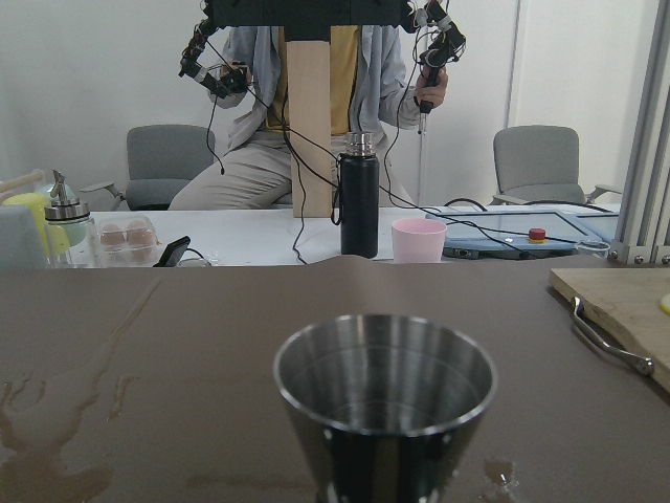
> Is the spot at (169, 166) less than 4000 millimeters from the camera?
yes
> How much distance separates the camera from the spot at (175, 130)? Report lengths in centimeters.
about 225.6 centimeters
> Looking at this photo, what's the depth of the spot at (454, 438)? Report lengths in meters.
about 0.176 meters
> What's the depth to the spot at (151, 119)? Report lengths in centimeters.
about 233.6 centimeters
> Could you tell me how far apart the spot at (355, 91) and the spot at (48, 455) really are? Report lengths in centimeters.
about 142.6 centimeters
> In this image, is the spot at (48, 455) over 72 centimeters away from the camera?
no
